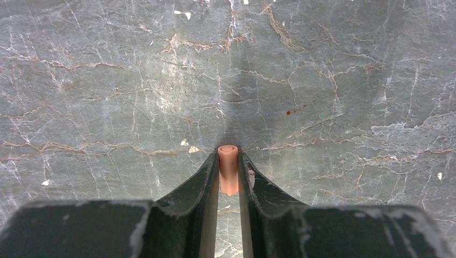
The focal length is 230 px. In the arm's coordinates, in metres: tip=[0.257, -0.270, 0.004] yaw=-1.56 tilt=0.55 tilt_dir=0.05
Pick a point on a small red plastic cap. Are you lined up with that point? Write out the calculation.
Small red plastic cap: at (228, 166)
Going straight down, the gripper lands at: (228, 158)
Offset right in the image ≈ 0.000 m
Offset up in the image ≈ -0.003 m
Image right, in the arm's axes = (cos(yaw), sin(yaw)) = (cos(-1.56), sin(-1.56)) = (0.011, -1.000)
Image up, in the arm's axes = (-sin(yaw), cos(yaw)) = (1.000, 0.011)
Move = offset right × image right + offset up × image up = 0.000 × (0.011, -1.000) + (-0.003) × (1.000, 0.011) = (-0.003, 0.000) m
New position = tip + move = (0.257, -0.270) + (-0.003, 0.000) = (0.254, -0.270) m
Distance to move = √((-0.003)² + 0.000²) = 0.003 m
Lined up (within 0.02 m)? 0.003 < 0.02, so yes
